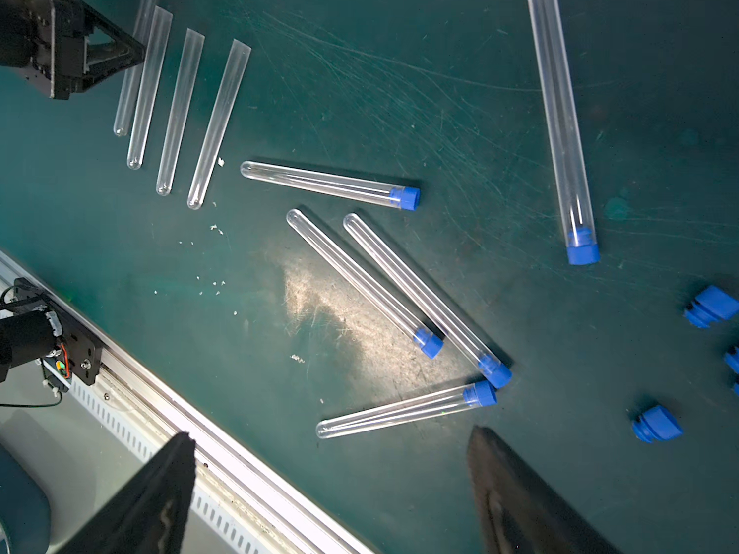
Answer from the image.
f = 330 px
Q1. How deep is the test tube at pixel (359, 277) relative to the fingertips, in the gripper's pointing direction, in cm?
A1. approx. 18.2 centimeters

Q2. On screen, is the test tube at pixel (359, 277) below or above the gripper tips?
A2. above

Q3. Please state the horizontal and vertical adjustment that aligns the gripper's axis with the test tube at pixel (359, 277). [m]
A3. right 0.027 meters and down 0.046 meters

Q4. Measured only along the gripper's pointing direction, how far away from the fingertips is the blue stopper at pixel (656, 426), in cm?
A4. approx. 7.8 centimeters

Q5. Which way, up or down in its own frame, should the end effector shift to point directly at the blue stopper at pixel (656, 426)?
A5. down

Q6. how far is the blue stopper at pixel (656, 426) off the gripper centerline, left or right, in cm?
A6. right 19.8 centimeters

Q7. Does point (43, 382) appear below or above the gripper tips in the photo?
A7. above

